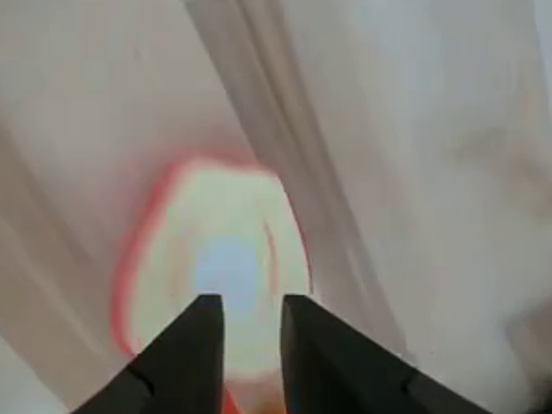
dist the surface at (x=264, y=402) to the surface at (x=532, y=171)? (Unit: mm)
117
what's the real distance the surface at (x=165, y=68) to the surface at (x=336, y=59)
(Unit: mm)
46
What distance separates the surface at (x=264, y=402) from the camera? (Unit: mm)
209
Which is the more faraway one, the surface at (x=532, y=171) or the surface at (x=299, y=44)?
surface at (x=532, y=171)
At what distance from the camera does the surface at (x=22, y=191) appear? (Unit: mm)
148
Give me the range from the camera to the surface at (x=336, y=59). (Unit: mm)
162
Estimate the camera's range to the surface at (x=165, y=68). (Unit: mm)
147
